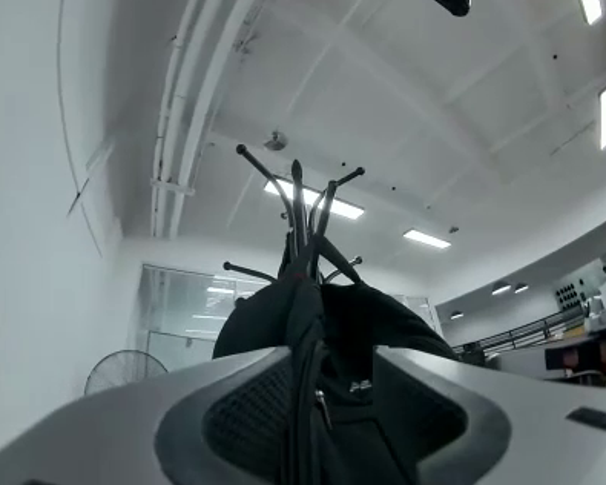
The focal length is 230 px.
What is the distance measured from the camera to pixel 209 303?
9.233 feet

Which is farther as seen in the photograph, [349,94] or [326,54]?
[349,94]

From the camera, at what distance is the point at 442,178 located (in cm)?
341.6

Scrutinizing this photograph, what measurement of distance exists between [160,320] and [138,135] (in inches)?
79.66

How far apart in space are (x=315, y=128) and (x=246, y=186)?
44.42 inches

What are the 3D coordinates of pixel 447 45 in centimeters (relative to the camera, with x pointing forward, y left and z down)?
(169.5, -146.8, -209.7)

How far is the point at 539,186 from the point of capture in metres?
2.882

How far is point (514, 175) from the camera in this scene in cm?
316.1

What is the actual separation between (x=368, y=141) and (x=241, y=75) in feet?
5.747

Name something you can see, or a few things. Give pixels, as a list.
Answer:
- bag (339, 353)

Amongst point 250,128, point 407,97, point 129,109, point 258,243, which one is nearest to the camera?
point 129,109

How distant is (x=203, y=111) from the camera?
138.6cm

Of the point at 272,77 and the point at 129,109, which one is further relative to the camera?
the point at 272,77

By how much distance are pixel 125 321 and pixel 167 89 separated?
2188 mm

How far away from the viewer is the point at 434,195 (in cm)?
377.7

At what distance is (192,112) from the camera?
1457 mm

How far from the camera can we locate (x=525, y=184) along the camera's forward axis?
308.0 cm

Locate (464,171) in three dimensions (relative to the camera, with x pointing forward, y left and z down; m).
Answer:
(3.245, -2.685, -1.207)
